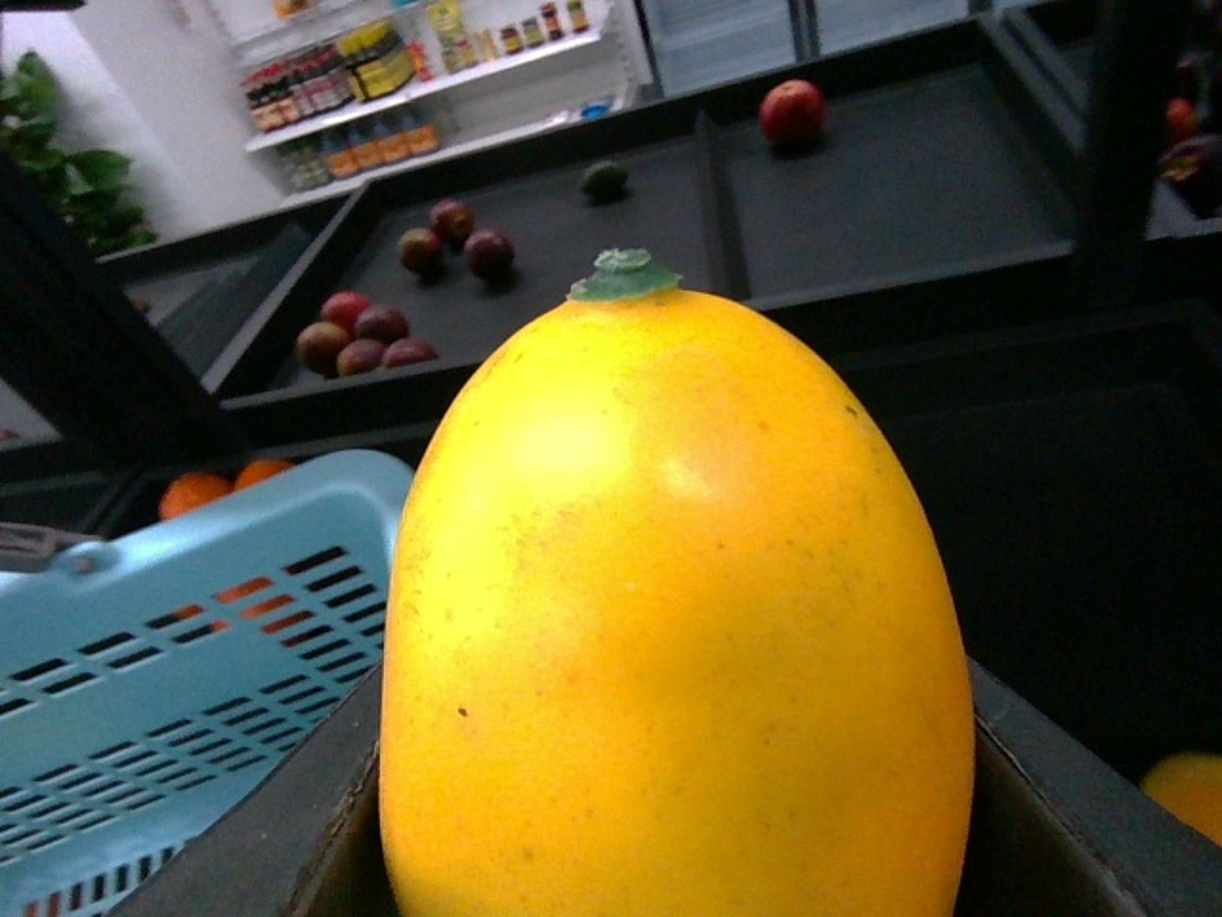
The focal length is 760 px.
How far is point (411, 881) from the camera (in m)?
0.067
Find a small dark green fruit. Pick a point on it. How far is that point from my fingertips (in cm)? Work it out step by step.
Where the fingertips would meet: at (671, 638), depth ≈ 10.0 cm
Small dark green fruit: at (602, 182), depth ≈ 128.0 cm
Forward = object depth − fingertip depth = 128.0 − 10.0 = 118.0 cm
Right of the fingertips ≈ -2.3 cm
Down from the fingertips ≈ -50.3 cm
Distance = √(forward² + right² + down²) = √(118.0² + (-2.3)² + (-50.3)²) = 128.3 cm
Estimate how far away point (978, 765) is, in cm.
7.8
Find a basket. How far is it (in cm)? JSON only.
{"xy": [172, 669], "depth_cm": 31.4}
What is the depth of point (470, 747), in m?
0.063
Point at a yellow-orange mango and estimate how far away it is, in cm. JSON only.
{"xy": [667, 591], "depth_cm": 6.1}
